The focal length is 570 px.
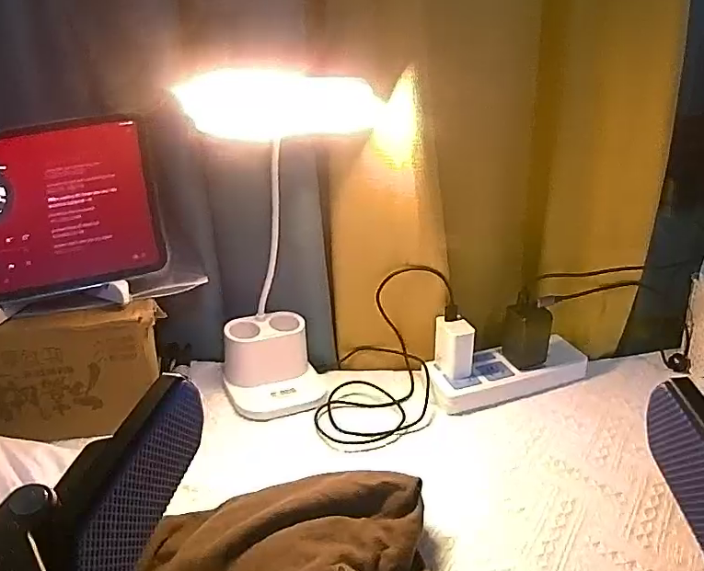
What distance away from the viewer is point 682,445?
0.09m

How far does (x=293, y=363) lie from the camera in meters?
0.63

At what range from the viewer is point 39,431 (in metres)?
0.50

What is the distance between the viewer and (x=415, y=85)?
0.47 metres

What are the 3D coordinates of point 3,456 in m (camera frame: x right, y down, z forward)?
(-0.302, 0.152, 0.405)

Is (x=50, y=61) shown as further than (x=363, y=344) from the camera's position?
No

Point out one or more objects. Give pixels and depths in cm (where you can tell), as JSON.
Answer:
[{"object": "power strip", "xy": [509, 368], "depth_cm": 61.7}, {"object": "white textured cloth", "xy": [596, 547], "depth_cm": 40.0}, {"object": "coiled cable", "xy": [375, 409]}, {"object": "cardboard box", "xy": [35, 368], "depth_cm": 47.4}, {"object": "lit desk lamp", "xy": [274, 354], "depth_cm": 60.9}, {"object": "tablet", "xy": [44, 211], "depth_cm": 49.4}]

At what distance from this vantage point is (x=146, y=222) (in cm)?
53.2

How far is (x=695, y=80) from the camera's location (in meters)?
0.60

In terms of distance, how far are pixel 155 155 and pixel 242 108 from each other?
0.14m

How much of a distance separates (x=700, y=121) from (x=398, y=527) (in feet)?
2.04

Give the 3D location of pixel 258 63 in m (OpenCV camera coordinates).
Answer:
(-0.090, -0.198, 0.483)

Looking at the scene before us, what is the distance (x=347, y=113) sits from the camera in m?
0.50

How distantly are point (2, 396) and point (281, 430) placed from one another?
286 millimetres

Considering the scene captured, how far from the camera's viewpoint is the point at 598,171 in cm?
54.8

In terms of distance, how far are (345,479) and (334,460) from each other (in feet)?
0.35

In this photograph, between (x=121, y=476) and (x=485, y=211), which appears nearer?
(x=121, y=476)

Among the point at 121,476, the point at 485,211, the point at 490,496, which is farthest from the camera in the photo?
the point at 485,211
